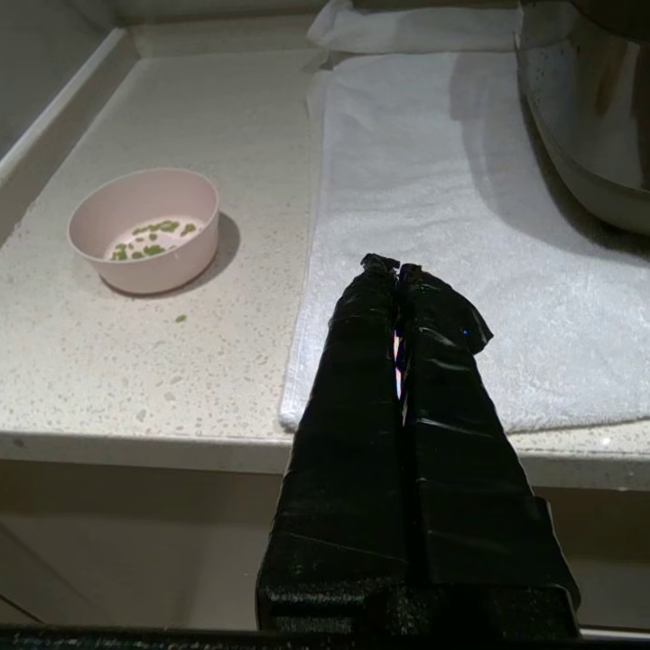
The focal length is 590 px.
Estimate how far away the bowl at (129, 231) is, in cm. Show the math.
Real span ≈ 12.2 cm
Edge pixels: (69, 231), (218, 231)
Apparent span = 218 − 69 = 149 px
Depth = focal length × real span ÷ apparent span = 590 × 12.2 ÷ 149 = 48.3 cm
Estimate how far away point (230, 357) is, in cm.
41.3
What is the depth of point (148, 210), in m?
0.519
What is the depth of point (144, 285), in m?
0.449
